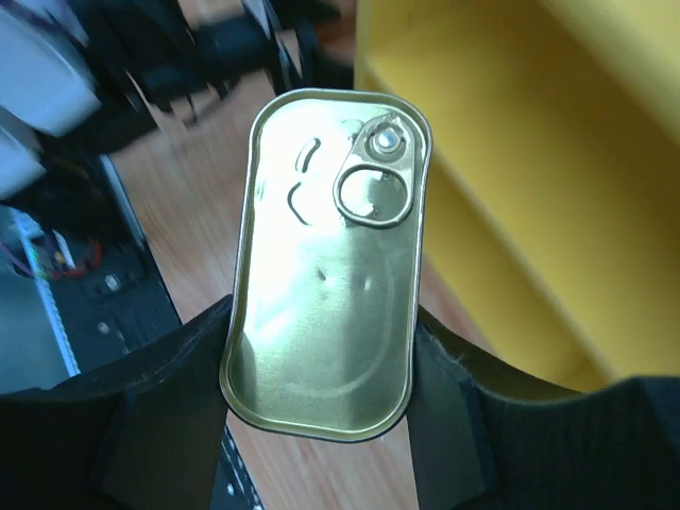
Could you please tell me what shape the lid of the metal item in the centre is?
It is a rectangle with rounded corners.
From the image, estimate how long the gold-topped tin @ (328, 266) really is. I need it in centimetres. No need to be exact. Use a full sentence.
The overall length of the gold-topped tin @ (328, 266) works out to 10 cm.
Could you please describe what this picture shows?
A shiny metal tin with a ring pull is held between two dark gripper fingers, above a wooden-looking surface with a yellow structure on the right and blurry dark equipment on the left.
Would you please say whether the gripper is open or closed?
The gripper is partly open, with its two dark fingers on either side of a tin.
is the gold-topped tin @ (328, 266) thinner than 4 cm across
No
